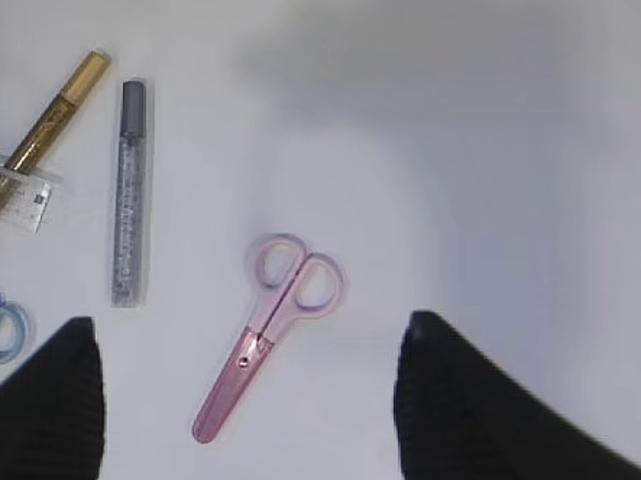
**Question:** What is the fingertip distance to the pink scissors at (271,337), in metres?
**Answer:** Approx. 0.273m

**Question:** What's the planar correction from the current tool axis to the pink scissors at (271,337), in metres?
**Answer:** Right 0.018m; down 0.163m

